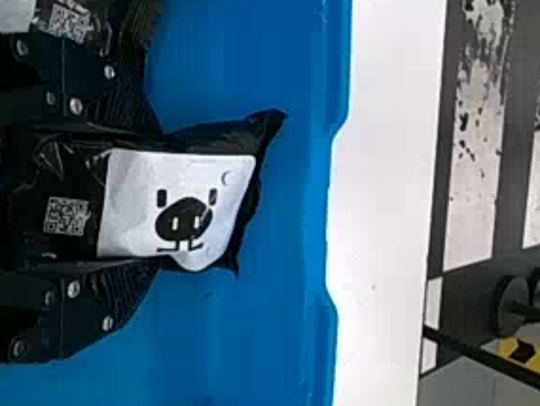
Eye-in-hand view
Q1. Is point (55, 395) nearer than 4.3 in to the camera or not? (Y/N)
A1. N.

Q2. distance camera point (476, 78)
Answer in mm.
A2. 1660

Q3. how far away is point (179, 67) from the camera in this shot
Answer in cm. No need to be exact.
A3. 21

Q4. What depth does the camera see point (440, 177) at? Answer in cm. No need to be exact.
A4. 160

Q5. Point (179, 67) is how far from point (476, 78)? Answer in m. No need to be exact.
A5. 1.77

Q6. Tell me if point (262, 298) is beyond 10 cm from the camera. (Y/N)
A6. Y.

